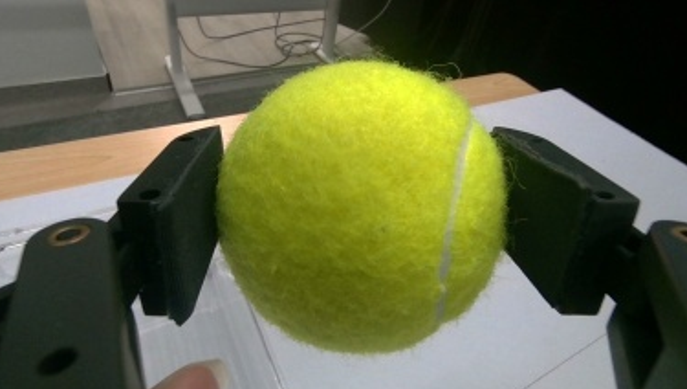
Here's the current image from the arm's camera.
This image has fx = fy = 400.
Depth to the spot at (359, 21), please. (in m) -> roughly 2.169 metres
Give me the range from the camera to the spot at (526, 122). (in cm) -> roughly 55.4 centimetres
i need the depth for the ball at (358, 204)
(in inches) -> roughly 2.4 inches
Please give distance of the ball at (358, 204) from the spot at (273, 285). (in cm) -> roughly 2.3 centimetres
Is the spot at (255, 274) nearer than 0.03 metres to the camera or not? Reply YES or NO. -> NO
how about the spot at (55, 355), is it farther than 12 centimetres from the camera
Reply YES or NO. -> NO
